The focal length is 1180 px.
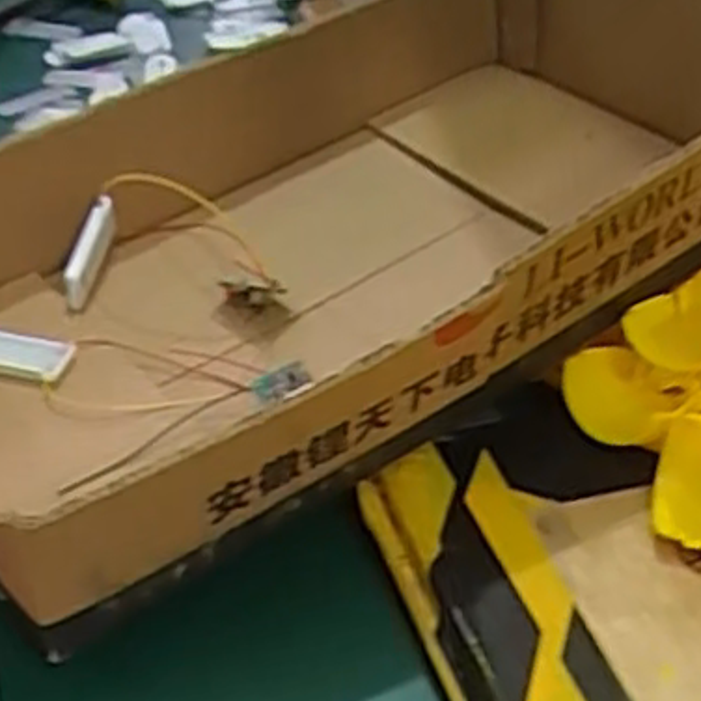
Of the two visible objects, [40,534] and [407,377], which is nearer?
[40,534]

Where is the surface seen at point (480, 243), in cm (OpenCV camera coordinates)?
(6.5, -5.3, 60.2)

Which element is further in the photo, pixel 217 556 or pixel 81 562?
pixel 217 556

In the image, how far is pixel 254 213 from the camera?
1.955 ft

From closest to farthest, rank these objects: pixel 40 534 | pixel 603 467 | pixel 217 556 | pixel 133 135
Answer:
pixel 40 534, pixel 217 556, pixel 603 467, pixel 133 135

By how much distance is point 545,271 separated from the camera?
0.457m

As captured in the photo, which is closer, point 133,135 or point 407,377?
point 407,377

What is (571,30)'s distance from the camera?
67.8 cm

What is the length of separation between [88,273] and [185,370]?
0.249 ft

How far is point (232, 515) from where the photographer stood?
412 millimetres

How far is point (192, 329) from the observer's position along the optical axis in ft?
1.780

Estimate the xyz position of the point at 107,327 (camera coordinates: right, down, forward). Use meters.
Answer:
(-0.112, -0.011, 0.538)

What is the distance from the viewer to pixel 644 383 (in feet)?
1.768

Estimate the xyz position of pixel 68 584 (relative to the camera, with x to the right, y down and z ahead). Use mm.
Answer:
(-93, 77, 378)

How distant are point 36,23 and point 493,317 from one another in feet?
1.536

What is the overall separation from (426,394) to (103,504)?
14.0cm

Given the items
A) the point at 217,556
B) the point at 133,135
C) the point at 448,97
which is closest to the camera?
the point at 217,556

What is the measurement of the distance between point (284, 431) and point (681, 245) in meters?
0.219

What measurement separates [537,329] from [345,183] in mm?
158

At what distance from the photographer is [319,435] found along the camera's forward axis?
41.6 cm

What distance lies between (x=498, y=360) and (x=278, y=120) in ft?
0.700

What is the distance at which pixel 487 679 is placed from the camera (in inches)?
16.38

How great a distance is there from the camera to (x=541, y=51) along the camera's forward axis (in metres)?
0.704
